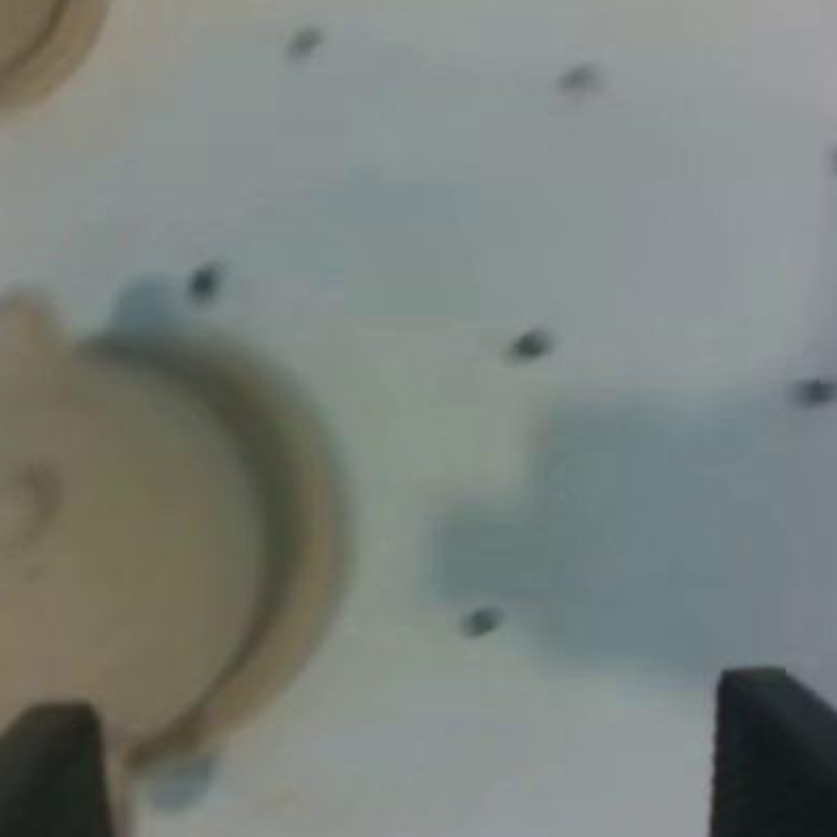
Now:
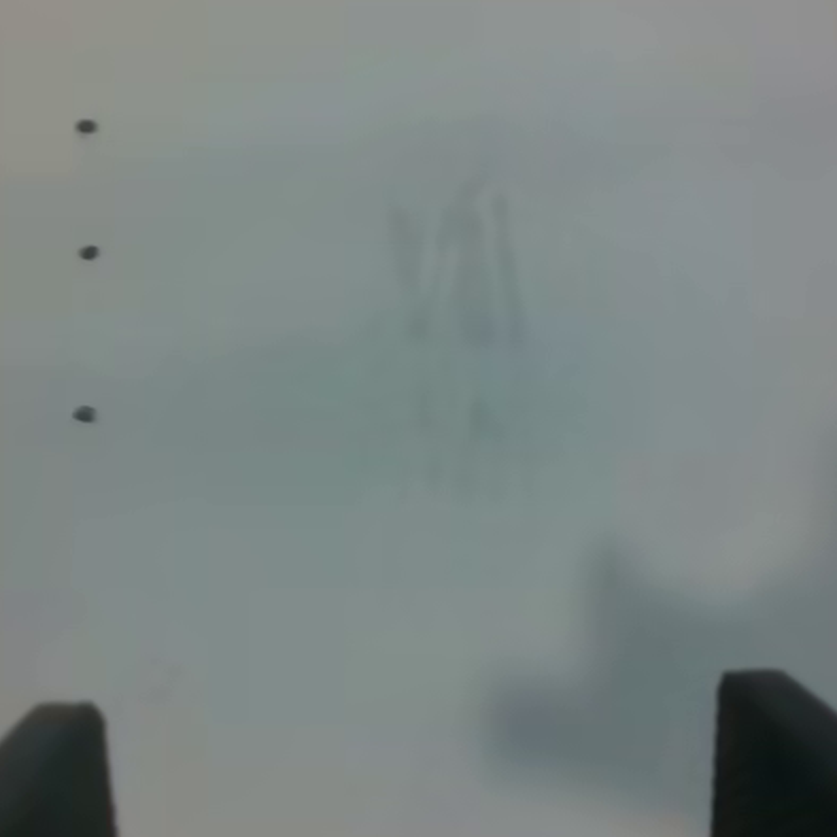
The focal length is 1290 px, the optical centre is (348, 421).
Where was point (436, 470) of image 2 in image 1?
out of view
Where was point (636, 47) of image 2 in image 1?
out of view
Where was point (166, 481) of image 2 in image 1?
out of view
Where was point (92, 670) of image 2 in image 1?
out of view
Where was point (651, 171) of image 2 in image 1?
out of view
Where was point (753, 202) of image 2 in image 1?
out of view
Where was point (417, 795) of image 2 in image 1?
out of view
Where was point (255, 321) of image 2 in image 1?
out of view
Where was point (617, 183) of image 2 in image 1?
out of view
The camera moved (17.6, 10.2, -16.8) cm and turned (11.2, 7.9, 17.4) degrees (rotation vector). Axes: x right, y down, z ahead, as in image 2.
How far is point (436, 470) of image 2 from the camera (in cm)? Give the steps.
In image 1: out of view, so can't triangulate
Estimated depth: about 45.3 cm
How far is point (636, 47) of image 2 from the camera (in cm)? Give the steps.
In image 1: out of view, so can't triangulate
Estimated depth: about 52.3 cm
